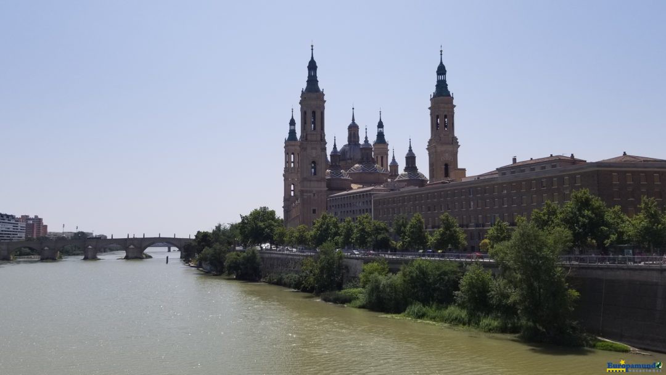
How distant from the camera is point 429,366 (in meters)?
42.8

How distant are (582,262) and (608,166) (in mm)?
30186

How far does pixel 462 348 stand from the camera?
4719 centimetres

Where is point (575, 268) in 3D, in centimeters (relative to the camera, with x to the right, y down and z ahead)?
(1753, 587, 4972)

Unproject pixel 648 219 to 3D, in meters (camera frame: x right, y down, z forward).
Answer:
(26.60, 2.68, 57.91)

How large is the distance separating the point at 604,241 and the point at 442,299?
1513 cm

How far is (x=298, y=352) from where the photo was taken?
4781cm

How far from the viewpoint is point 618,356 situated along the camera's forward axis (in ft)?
138

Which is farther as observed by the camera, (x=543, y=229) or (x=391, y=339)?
(x=543, y=229)

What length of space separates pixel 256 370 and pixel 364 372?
684 centimetres

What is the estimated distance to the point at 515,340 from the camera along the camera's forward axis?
159ft

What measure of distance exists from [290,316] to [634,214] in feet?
130

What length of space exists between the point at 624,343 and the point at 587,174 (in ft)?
122

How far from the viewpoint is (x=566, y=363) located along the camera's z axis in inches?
1642

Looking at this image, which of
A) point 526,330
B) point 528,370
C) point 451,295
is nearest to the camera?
point 528,370

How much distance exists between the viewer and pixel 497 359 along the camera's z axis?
43812mm

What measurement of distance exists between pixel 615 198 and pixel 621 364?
40.1 metres

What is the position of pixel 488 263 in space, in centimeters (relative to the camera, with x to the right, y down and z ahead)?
(1324, 650, 5859)

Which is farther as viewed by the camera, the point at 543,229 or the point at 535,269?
the point at 543,229

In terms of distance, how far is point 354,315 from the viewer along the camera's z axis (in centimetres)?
6481

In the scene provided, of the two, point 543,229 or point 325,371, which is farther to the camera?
point 543,229

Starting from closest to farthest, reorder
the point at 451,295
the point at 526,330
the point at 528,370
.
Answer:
the point at 528,370 < the point at 526,330 < the point at 451,295

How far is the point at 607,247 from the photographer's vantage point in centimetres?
6172
